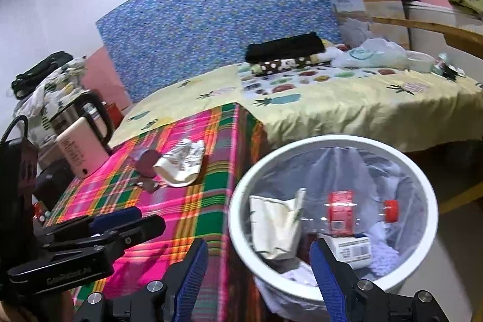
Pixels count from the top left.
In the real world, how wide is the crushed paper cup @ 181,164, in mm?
Something like 87 mm.
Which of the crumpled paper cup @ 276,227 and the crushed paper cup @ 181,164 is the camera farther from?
The crushed paper cup is further away.
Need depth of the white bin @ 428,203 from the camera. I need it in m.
It's 0.175 m away.
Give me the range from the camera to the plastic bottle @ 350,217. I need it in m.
0.241 m, roughly.
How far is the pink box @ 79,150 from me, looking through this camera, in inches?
Somewhere near 17.5 in.
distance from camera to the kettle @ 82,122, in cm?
It's 43.4 cm away.
